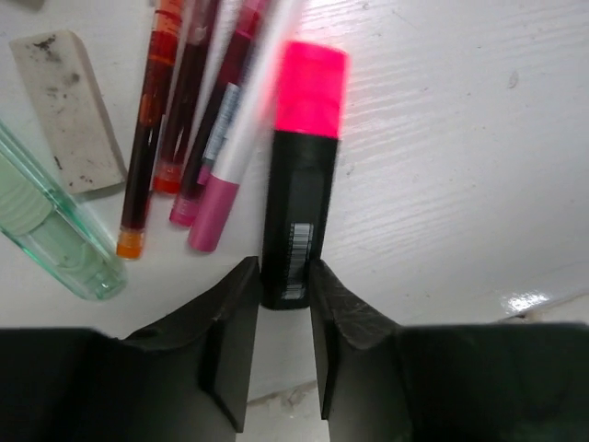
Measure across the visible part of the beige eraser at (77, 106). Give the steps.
True span ≈ 2.2 cm
Endpoints: (40, 121), (101, 98)
Span in pixels = √((101 − 40)² + (121 − 98)²) = 65 px
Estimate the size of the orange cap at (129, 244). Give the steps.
True span ≈ 1.2 cm
Endpoints: (128, 259), (131, 230)
Span in pixels = √((131 − 128)² + (259 − 230)²) = 29 px
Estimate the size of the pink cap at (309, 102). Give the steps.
True span ≈ 3.1 cm
Endpoints: (305, 134), (317, 45)
Span in pixels = √((317 − 305)² + (134 − 45)²) = 90 px
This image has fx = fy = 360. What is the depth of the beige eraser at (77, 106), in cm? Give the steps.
Depth = focal length × true span ÷ span in pixels = 360 × 2.2 ÷ 65 = 12.2 cm
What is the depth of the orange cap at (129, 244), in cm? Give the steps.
Depth = focal length × true span ÷ span in pixels = 360 × 1.2 ÷ 29 = 14.9 cm
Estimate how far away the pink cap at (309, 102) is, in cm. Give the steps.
Depth = focal length × true span ÷ span in pixels = 360 × 3.1 ÷ 90 = 12.4 cm
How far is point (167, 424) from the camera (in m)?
0.060
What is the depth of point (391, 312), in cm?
17.6
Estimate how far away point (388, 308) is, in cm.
17.5
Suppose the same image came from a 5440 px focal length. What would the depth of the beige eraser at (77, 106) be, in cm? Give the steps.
Depth = focal length × true span ÷ span in pixels = 5440 × 2.2 ÷ 65 = 184.1 cm
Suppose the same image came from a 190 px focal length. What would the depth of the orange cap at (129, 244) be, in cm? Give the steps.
Depth = focal length × true span ÷ span in pixels = 190 × 1.2 ÷ 29 = 7.9 cm
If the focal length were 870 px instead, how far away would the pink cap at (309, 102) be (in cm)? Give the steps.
Depth = focal length × true span ÷ span in pixels = 870 × 3.1 ÷ 90 = 30.0 cm
